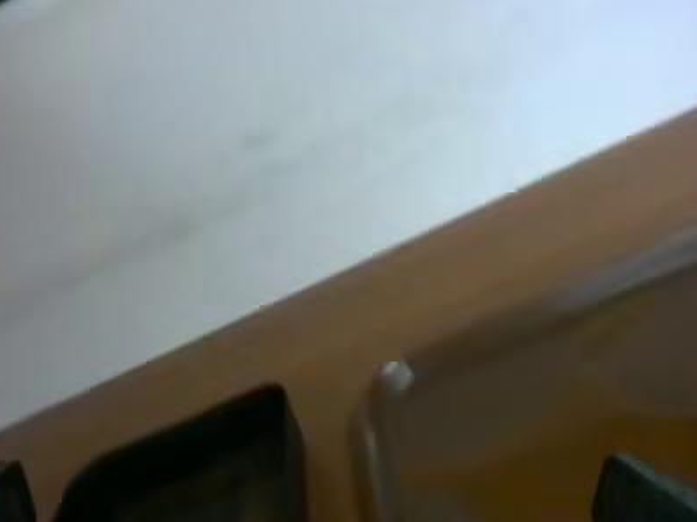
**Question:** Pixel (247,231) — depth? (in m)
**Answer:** Looks like 0.605 meters.

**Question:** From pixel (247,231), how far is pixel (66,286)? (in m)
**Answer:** It comes to 0.211 meters.

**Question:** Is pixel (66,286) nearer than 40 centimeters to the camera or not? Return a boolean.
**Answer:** False

